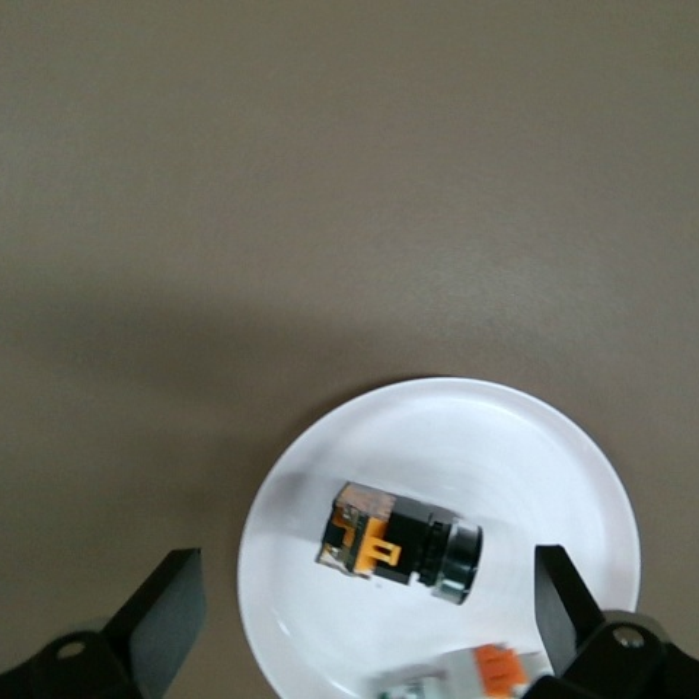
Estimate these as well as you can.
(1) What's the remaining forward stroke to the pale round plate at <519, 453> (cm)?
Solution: 10.3 cm
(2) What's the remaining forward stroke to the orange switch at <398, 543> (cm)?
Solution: 6.9 cm
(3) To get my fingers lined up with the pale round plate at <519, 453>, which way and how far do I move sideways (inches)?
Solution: right: 2.6 in
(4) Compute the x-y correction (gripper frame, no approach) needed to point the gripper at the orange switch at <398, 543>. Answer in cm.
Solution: right: 0.9 cm, then down: 2.9 cm
